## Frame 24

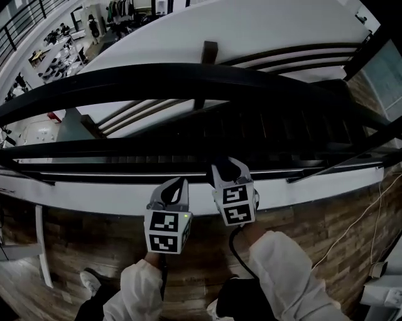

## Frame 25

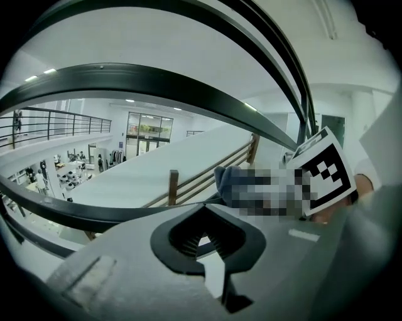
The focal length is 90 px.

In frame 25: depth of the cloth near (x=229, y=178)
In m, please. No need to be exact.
0.2 meters
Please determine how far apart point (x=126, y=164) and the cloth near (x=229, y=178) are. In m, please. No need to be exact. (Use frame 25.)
1.7 meters
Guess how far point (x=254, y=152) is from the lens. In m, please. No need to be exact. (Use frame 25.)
2.3 meters
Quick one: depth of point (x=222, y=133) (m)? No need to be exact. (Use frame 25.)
1.9 meters
